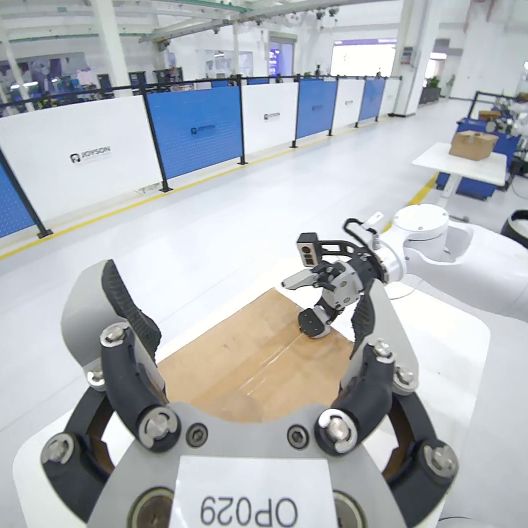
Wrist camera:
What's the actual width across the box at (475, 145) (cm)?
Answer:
My estimate is 38.8 cm.
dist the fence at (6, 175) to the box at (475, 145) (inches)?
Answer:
Just about 170.5 in.
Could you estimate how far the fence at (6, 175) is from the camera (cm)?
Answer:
Close to 192.7 cm.
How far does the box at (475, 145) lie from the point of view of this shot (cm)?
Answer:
It's 214.8 cm away.
